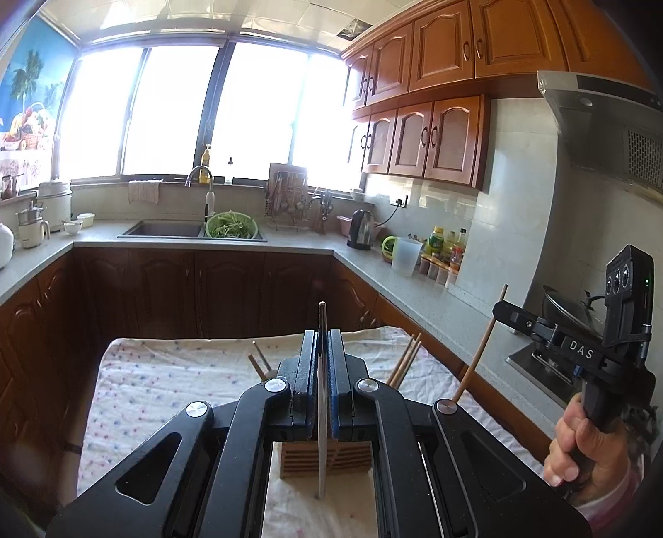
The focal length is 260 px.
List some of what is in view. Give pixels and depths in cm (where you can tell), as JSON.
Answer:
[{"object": "cloth-covered table", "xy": [166, 373], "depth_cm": 42.5}, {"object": "kettle", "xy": [361, 230], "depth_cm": 145.5}, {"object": "grey counter", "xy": [394, 282], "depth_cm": 103.2}, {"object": "green colander", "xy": [232, 226], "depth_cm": 139.1}, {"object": "dish rack", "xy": [290, 199], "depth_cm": 156.8}, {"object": "wok", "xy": [568, 311]}]

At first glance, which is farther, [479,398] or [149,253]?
[149,253]

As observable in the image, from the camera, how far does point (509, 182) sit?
0.72 m

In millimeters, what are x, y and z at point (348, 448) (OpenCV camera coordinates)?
(38, 225, 268)

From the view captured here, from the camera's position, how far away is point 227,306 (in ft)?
4.18

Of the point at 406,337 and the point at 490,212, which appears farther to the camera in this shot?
the point at 490,212

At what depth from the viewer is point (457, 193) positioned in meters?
1.21

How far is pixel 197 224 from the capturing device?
1.47 m

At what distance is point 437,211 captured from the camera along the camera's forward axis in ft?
4.46

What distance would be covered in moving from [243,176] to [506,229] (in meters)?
1.66

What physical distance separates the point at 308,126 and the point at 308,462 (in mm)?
2050

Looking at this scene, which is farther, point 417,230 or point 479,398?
point 417,230

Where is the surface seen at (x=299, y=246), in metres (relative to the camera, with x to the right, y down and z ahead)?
(-0.102, -0.134, 1.329)

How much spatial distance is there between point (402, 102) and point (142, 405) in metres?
1.60

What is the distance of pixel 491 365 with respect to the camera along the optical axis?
1.726ft

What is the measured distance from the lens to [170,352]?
1.556ft

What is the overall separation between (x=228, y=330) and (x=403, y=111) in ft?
5.16

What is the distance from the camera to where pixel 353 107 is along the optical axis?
1.48 meters
